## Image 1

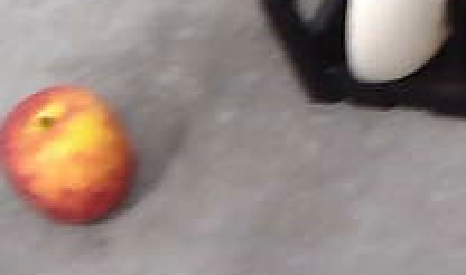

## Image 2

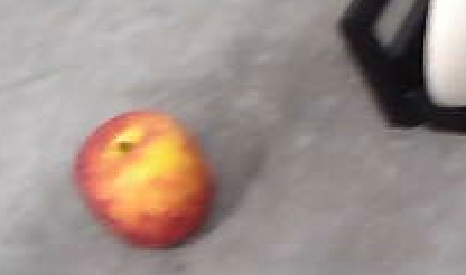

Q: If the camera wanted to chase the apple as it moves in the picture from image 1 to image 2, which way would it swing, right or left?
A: right
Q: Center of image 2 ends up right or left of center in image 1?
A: left
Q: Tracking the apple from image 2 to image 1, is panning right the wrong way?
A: yes
